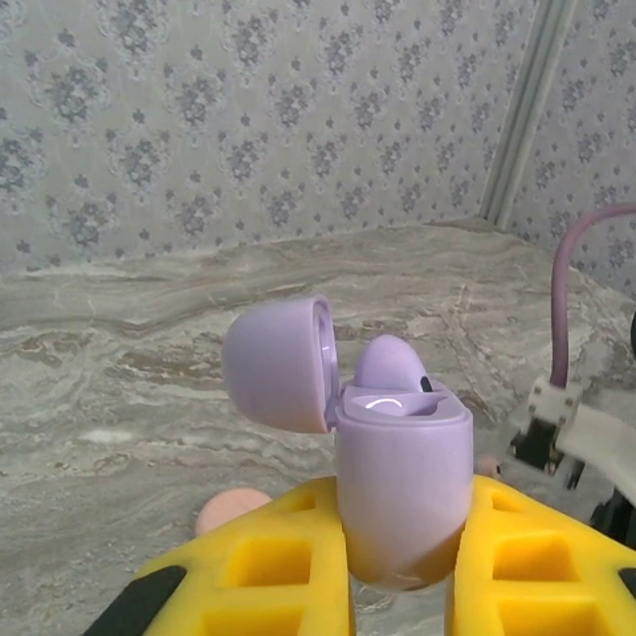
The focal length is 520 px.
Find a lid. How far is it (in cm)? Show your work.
Location: (277, 354)
Endpoints: (272, 302), (287, 430)
Apparent span = √((287 − 272)² + (430 − 302)²) = 129 px
Real span ≈ 2.0 cm
Depth = focal length × real span ÷ apparent span = 520 × 2.0 ÷ 129 = 8.1 cm
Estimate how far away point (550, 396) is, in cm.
23.6
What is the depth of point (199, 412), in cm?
39.3
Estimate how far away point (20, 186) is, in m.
0.488
